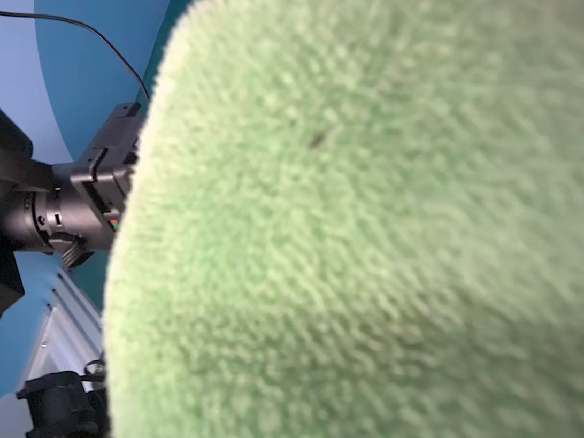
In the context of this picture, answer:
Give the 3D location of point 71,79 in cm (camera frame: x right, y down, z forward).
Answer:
(-39.3, -23.3, 58.3)

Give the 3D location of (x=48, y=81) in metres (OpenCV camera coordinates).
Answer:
(-0.419, -0.223, 0.555)

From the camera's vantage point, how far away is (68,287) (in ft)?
2.131

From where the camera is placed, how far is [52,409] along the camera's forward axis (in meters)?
0.356

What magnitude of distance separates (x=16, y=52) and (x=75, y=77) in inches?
3.75

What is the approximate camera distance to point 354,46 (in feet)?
0.180

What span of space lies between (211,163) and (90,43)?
2.285 ft

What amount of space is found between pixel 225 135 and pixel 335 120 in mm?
17

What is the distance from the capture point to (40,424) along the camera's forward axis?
13.54 inches

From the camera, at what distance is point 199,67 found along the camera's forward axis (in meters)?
0.058

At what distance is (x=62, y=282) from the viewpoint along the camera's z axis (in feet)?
2.189

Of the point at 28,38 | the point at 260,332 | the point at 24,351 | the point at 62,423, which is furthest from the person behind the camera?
the point at 24,351

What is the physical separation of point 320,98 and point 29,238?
0.218 metres

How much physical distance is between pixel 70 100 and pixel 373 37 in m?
0.698

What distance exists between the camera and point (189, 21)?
0.194 ft

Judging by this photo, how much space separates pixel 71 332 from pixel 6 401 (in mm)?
293

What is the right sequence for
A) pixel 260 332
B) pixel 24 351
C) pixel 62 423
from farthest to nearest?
pixel 24 351, pixel 62 423, pixel 260 332

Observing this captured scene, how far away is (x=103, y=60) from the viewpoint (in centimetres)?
61.4

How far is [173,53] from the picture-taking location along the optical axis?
0.060 metres

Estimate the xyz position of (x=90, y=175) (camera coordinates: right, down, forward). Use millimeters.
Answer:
(-102, -21, 167)

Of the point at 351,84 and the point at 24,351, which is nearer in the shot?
the point at 351,84

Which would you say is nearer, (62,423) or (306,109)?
(306,109)

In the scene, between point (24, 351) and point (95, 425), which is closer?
point (95, 425)
